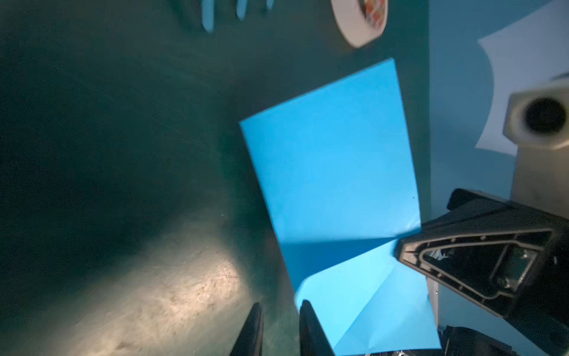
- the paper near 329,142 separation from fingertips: 3.3 inches
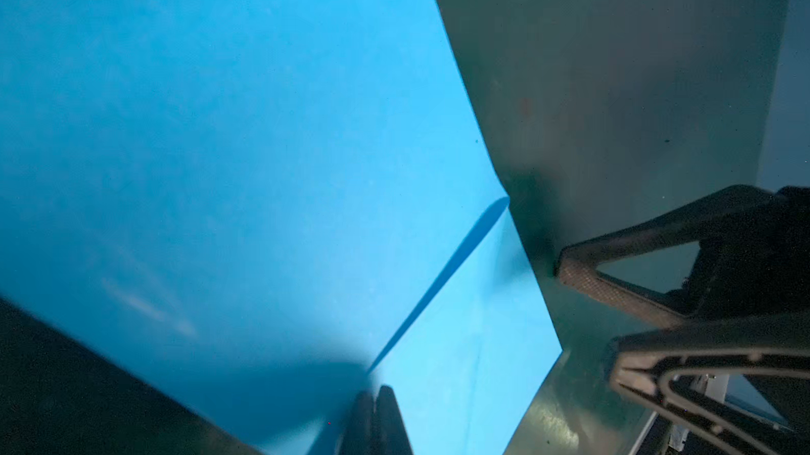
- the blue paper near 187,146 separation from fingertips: 2.9 inches
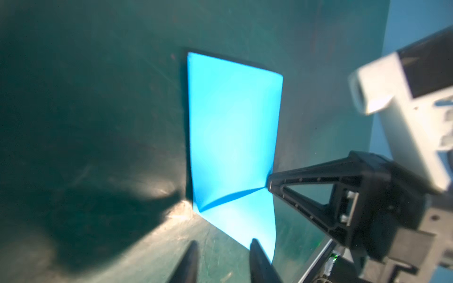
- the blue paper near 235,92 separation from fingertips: 3.9 inches
